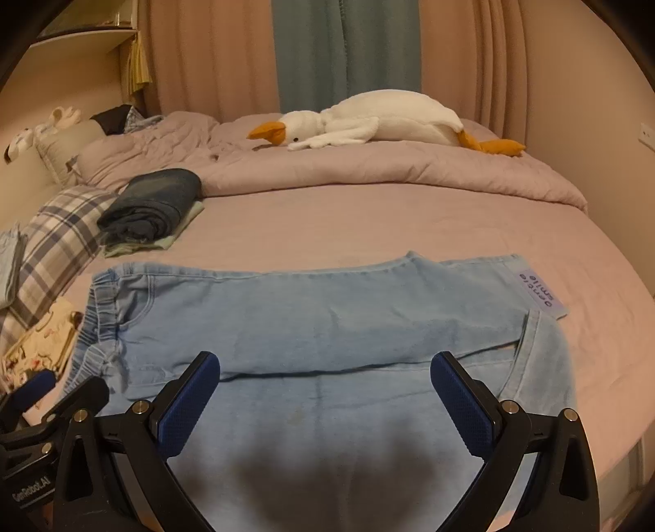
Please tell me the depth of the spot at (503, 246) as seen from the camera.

Seen from the camera, the spot at (503, 246) lies at a depth of 37.4 cm.

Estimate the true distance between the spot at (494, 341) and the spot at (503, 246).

Going straight from the spot at (494, 341) to the spot at (503, 246) covers 23.5 cm.

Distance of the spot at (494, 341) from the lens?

The distance from the camera to the spot at (494, 341) is 23.0 cm.

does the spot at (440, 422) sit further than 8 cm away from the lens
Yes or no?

yes

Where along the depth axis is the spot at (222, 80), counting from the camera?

The spot at (222, 80) sits 102.6 cm from the camera.

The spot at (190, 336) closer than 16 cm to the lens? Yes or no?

no

